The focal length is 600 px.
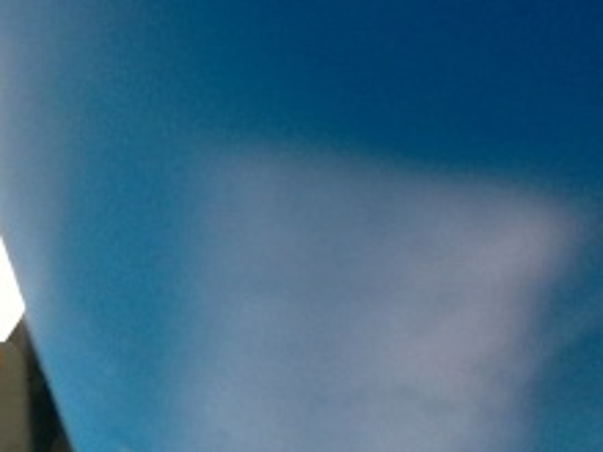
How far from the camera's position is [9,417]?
6.3cm

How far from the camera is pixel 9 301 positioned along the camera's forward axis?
0.179m

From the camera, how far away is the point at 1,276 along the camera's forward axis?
0.186 metres

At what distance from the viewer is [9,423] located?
62 mm

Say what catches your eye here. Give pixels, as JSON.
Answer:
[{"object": "bottle", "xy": [417, 210]}]
